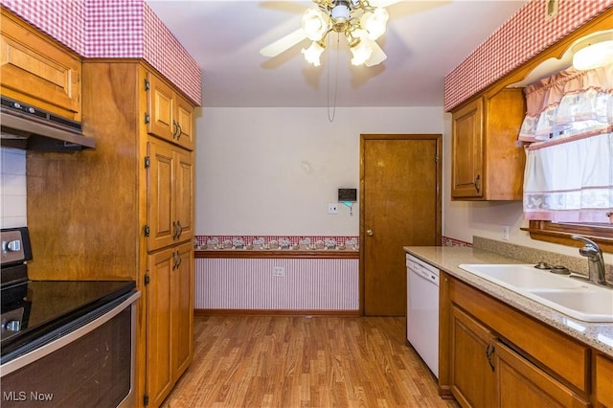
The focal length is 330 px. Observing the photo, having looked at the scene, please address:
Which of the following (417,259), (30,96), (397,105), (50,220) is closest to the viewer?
(30,96)

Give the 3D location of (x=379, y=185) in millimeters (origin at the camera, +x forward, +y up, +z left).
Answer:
(3682, 208, -817)

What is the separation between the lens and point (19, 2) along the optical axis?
4.29 ft

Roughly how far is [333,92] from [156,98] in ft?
5.83

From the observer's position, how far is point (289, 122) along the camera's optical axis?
367 centimetres

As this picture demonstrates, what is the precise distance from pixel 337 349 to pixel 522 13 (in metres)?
2.64

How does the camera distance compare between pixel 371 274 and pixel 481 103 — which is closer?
pixel 481 103

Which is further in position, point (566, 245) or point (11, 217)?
point (566, 245)

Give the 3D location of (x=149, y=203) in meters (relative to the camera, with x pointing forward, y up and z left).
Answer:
(1.75, 0.00, 0.83)

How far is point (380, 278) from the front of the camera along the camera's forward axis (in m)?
3.68

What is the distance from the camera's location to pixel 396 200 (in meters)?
3.69

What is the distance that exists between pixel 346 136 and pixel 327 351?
2.19 m

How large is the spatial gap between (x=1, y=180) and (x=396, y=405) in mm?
2461

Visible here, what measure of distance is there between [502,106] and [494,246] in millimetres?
1081

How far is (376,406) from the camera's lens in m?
2.05

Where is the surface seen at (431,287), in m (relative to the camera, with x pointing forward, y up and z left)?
(2.25, -0.57, -0.85)

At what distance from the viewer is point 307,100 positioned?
3385 mm

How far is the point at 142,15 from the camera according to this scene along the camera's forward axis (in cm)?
167

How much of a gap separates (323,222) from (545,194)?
2.11 metres

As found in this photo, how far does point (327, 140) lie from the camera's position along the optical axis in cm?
367

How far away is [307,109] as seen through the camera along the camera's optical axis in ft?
12.0

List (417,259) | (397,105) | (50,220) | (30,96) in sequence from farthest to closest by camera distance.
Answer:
(397,105) → (417,259) → (50,220) → (30,96)

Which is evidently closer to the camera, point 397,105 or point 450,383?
point 450,383
